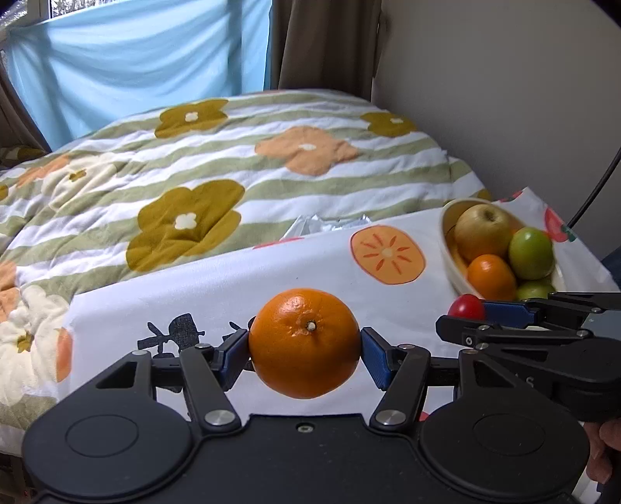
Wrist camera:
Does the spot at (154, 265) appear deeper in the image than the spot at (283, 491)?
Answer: yes
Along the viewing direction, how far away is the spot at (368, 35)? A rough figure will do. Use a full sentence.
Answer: Judging by eye, the spot at (368, 35) is 103 cm from the camera.
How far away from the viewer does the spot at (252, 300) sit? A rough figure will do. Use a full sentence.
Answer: Judging by eye, the spot at (252, 300) is 26 cm from the camera.
